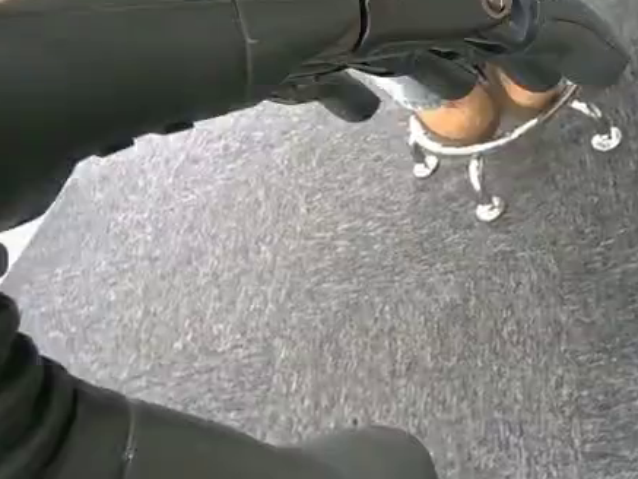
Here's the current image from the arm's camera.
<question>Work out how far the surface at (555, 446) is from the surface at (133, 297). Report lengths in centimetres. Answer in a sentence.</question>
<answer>The vector from the surface at (555, 446) to the surface at (133, 297) has a length of 87.2 centimetres.</answer>
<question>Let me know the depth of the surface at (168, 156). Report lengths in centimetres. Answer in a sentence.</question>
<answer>In camera coordinates, the surface at (168, 156) has a depth of 162.0 centimetres.</answer>
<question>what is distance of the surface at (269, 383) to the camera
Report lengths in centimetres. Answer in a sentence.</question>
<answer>By my estimate, the surface at (269, 383) is 91.4 centimetres from the camera.</answer>
